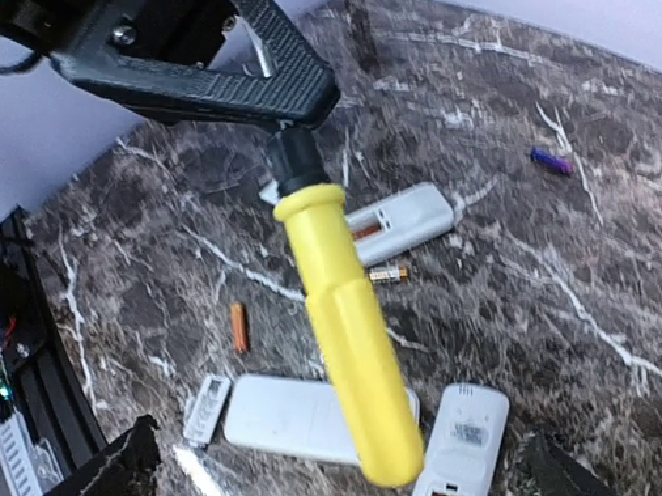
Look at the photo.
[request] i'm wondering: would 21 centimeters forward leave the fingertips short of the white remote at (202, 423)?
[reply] No.
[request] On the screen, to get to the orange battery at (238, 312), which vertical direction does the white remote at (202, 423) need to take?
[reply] up
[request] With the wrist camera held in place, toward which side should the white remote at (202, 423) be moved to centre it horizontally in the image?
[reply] right
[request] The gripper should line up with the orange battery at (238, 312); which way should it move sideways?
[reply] left
